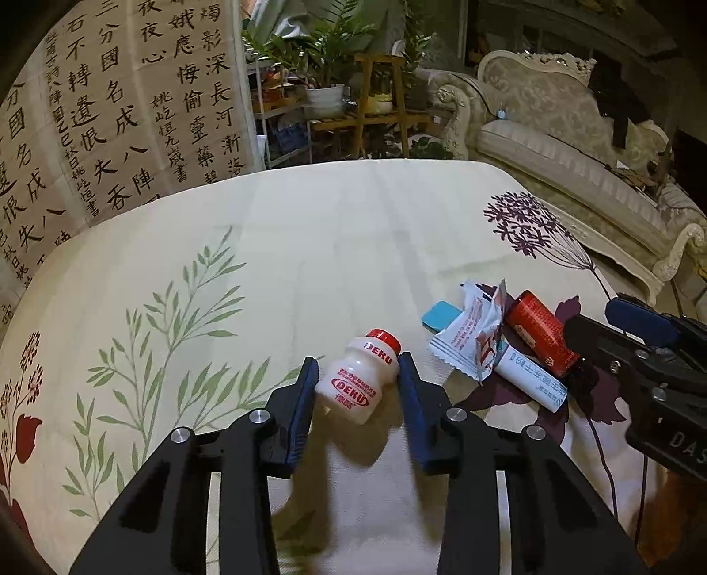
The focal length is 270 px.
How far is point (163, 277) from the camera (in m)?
0.176
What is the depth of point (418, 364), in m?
0.133
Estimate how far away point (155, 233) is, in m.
0.218
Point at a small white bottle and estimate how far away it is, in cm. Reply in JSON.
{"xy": [352, 384], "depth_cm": 9.9}
